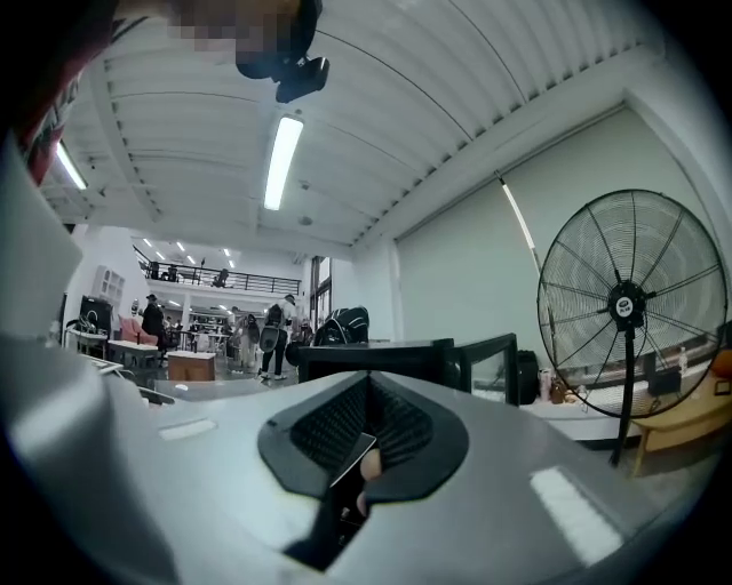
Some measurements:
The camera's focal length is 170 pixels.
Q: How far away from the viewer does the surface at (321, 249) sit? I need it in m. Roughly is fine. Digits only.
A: 3.1
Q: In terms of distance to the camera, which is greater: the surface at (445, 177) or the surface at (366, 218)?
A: surface at (366, 218)
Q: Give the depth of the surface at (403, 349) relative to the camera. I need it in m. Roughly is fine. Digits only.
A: 0.3
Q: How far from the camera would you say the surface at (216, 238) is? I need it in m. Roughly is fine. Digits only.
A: 2.2
